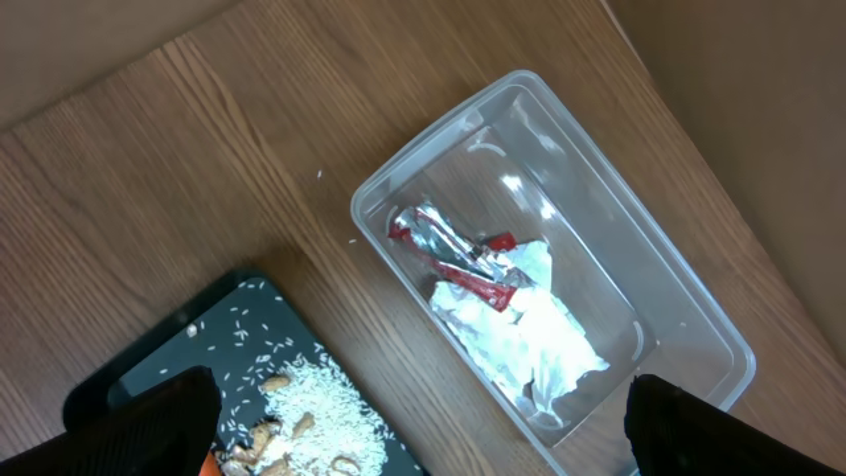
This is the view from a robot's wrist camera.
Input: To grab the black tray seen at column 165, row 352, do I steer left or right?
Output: Left.
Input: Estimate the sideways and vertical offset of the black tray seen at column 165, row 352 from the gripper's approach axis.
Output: Left by 22.7 centimetres; down by 18.2 centimetres.
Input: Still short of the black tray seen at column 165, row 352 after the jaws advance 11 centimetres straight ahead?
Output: Yes.
